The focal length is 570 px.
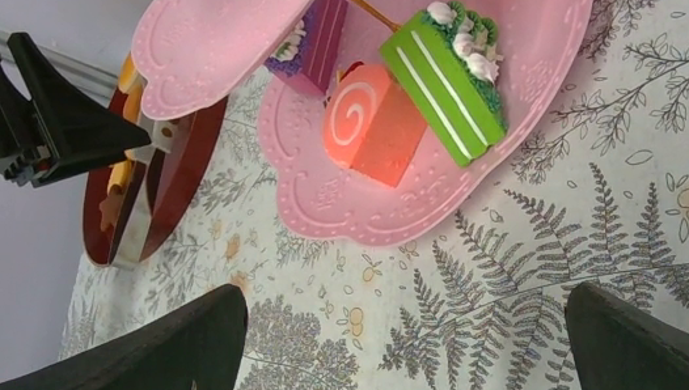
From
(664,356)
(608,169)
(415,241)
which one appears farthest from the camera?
(415,241)

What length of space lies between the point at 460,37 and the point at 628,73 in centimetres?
7.5

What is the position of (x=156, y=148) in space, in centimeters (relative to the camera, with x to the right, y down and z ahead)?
(-18.0, -4.4, 57.5)

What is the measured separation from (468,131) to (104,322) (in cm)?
50.5

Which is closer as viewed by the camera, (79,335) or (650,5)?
(650,5)

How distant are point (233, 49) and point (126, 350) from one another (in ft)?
0.621

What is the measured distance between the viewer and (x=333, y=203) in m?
0.342

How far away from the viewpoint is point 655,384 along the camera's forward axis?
0.090m

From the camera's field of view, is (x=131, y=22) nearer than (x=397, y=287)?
No

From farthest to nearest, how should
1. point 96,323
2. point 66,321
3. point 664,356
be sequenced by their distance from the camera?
point 66,321
point 96,323
point 664,356

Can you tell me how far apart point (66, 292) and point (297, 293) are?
544mm

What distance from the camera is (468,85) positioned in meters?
0.255

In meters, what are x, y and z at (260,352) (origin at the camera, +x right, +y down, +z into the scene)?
(-0.055, 0.104, 0.376)

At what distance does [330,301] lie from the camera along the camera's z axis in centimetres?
33.4

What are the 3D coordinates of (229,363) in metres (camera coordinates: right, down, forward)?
(-0.028, 0.041, 0.140)

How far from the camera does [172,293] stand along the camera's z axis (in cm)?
51.0

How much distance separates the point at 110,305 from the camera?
0.623m

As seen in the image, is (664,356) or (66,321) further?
(66,321)

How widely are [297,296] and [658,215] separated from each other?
0.225 meters

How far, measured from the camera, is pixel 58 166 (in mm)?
475

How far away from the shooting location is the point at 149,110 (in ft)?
0.899

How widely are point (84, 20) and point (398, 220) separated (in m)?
0.629

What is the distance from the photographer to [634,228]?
204 millimetres
